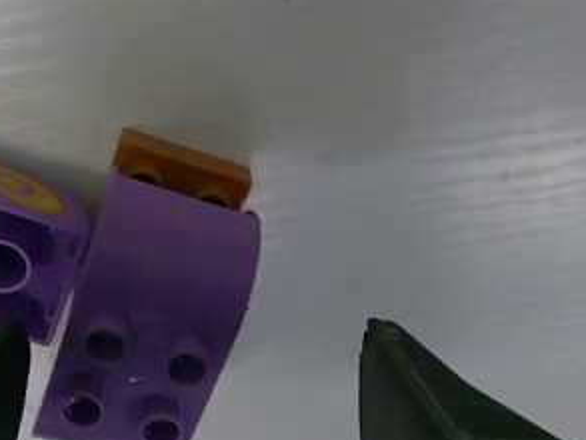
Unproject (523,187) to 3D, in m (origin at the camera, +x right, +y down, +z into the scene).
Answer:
(0.054, -0.008, 0.195)

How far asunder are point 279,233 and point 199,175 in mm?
28

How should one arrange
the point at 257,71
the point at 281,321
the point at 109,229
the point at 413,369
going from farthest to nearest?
the point at 281,321, the point at 257,71, the point at 109,229, the point at 413,369

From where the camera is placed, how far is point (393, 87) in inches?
7.09

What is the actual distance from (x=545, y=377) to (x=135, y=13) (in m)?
0.14

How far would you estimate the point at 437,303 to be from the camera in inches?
8.13

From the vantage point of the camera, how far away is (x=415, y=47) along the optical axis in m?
0.18

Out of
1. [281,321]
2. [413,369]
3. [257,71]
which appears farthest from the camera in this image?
[281,321]

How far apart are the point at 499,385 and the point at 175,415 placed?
105 mm

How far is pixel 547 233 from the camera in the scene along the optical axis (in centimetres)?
20.1

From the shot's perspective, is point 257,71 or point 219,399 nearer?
point 257,71

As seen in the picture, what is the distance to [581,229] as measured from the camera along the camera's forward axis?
7.94 inches

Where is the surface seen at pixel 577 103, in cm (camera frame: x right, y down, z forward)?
(6.4, -2.6, 18.7)

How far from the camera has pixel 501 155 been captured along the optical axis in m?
0.19

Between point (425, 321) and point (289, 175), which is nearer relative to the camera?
point (289, 175)

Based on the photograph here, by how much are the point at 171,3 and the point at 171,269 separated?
0.06m

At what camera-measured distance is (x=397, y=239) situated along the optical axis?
197 mm

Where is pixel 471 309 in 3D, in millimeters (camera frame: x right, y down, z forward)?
(45, 23, 208)

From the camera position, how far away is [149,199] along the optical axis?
0.15 m

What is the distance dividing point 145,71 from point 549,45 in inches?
3.49

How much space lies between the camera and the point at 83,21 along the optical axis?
0.17m

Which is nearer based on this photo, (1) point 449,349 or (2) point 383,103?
(2) point 383,103
